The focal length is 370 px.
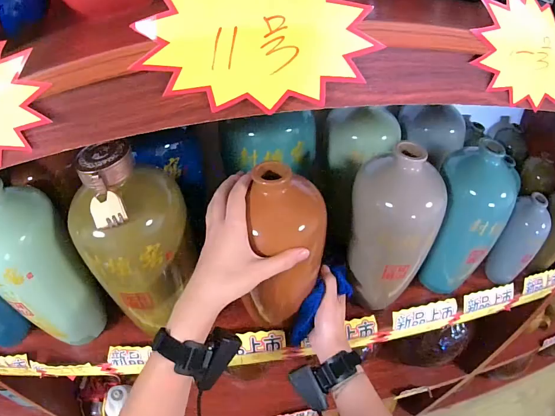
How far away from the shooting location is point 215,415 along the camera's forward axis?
985 millimetres

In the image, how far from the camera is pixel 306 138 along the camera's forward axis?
1.669 ft

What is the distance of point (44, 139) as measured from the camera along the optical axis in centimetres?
23.0

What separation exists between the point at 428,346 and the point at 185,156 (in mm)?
760

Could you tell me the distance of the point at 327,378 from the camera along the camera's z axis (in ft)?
1.461

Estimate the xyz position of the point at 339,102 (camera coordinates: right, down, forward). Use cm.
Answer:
(4.7, -7.8, 25.9)

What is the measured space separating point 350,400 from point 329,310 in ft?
0.405

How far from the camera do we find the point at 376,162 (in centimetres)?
43.4

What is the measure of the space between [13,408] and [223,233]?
1.042m

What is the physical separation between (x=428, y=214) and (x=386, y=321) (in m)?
0.235

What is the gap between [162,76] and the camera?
8.65 inches

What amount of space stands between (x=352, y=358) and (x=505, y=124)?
599mm

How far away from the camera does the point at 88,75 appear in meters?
0.200

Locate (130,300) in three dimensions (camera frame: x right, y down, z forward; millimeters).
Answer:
(-180, 113, 416)

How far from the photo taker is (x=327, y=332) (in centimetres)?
46.3

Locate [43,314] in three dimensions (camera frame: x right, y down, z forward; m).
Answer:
(-0.334, 0.149, 0.430)

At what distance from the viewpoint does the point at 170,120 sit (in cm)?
24.8
